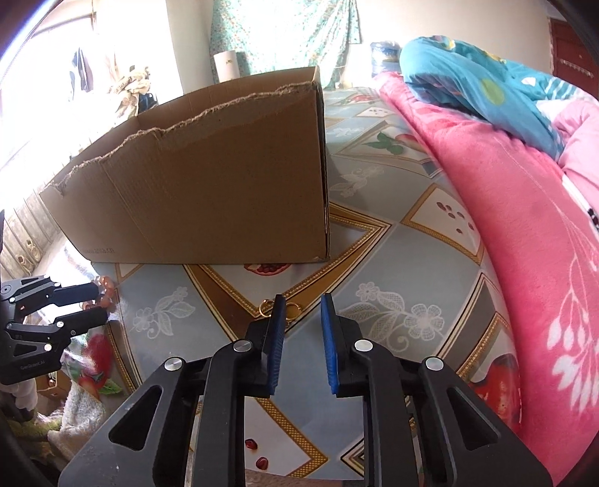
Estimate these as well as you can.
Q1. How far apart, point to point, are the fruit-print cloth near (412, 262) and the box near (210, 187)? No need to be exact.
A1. 136 millimetres

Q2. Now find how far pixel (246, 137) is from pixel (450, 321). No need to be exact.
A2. 146 millimetres

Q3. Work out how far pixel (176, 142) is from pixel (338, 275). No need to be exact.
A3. 123 millimetres

